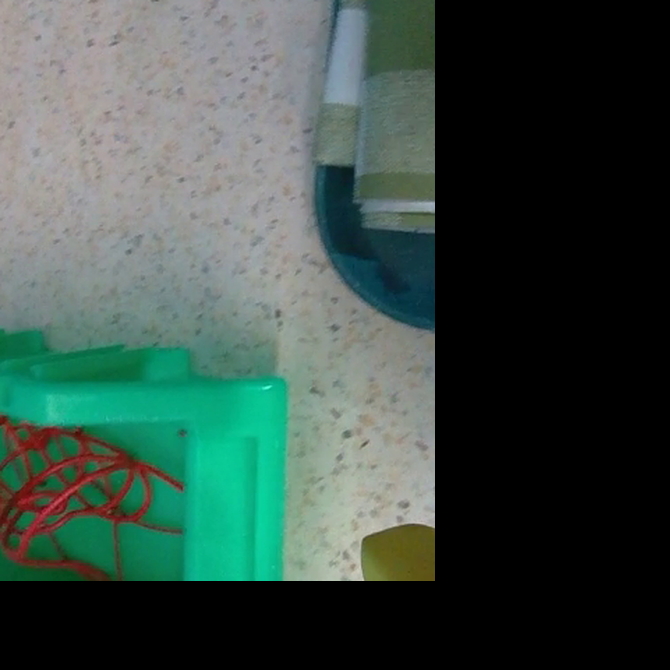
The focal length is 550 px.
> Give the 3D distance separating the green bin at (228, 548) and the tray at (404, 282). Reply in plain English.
8.7 centimetres
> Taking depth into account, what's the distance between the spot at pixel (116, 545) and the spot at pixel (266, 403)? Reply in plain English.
Around 12.3 centimetres.
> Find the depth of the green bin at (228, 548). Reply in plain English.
Approximately 15.3 centimetres.
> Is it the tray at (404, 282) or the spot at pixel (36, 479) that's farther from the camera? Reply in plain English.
Probably the spot at pixel (36, 479).
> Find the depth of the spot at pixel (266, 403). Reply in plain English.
I'd estimate 15.0 centimetres.
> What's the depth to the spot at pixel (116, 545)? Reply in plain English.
About 23.0 centimetres.
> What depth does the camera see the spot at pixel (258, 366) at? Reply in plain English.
19.0 centimetres or so.
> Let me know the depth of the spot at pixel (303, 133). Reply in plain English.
The camera is 17.4 centimetres from the spot at pixel (303, 133).
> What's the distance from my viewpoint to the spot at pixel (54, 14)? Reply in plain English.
Depth: 24.3 centimetres.
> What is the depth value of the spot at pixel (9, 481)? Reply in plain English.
26.9 centimetres from the camera.
